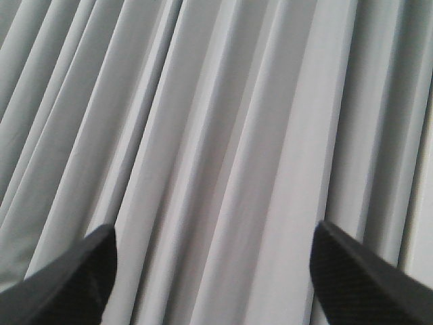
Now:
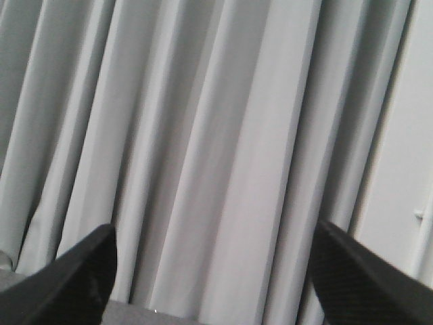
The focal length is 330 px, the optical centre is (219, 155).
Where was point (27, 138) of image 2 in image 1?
[66, 217]
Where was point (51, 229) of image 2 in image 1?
hidden
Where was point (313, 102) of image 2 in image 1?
[341, 192]
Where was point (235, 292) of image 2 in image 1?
out of view
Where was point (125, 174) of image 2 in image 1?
[153, 256]
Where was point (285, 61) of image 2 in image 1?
[312, 153]
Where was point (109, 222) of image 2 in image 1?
[133, 307]
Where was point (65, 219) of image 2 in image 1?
hidden
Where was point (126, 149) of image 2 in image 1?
[157, 231]
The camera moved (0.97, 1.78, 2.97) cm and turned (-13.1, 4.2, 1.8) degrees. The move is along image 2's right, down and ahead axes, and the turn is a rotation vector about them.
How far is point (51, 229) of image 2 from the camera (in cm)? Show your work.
Same point in image 1: hidden, so can't triangulate
Depth by eye ≈ 73.9 cm
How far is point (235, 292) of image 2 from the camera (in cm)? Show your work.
Same point in image 1: out of view, so can't triangulate
Depth by eye ≈ 72.4 cm
